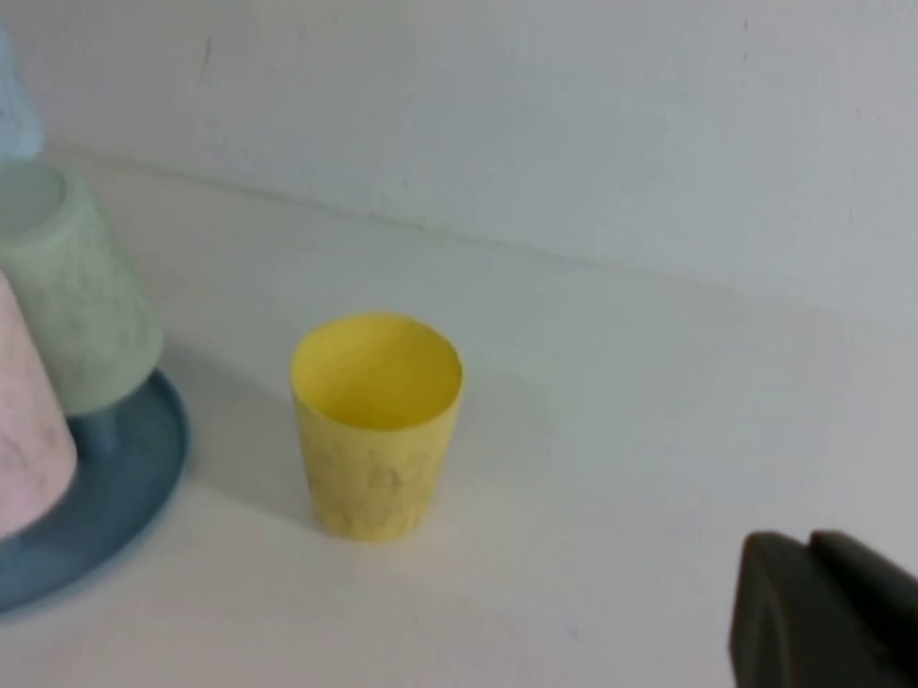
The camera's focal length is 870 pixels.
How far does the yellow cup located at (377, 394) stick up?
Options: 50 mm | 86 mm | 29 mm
86 mm

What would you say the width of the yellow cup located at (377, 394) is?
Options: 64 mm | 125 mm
64 mm

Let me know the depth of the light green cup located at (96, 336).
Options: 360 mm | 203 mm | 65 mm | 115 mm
360 mm

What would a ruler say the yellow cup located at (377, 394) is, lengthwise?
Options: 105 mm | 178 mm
105 mm

